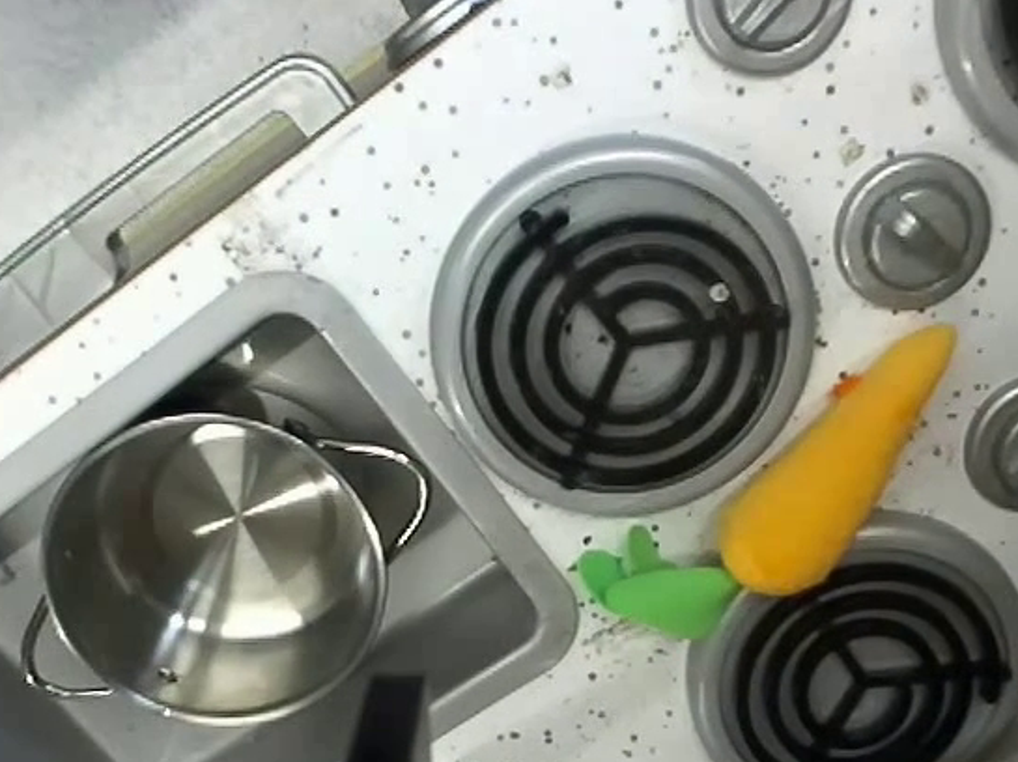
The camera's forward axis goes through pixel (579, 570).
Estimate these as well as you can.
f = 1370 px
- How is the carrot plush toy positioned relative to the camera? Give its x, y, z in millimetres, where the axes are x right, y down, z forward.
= [90, -30, 479]
